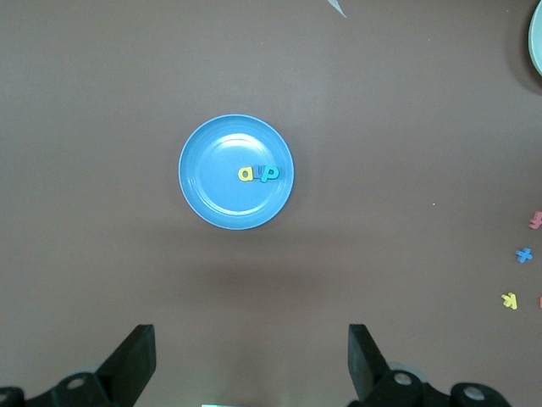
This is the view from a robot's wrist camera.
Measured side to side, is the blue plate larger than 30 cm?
Nope.
